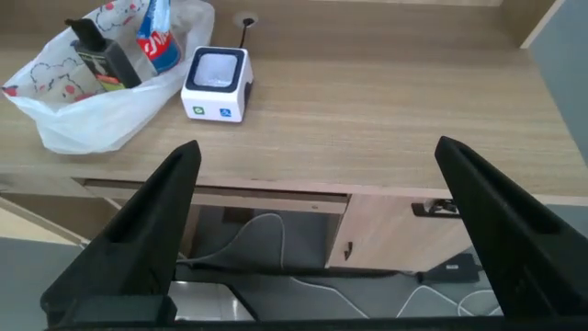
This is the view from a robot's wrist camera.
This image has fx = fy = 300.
Say which is nearer to the lens: point x=273, y=313 or point x=473, y=45.
Answer: That's point x=473, y=45.
How far from the camera would you say point x=82, y=187 is? Give it in millimetres.
Answer: Looks like 531 mm.
Of point x=405, y=190 and point x=124, y=44, which sits deeper in the scene?
Answer: Point x=124, y=44.
Estimate depth: point x=41, y=88. Give it in millimetres.
Answer: It's roughly 474 mm from the lens.
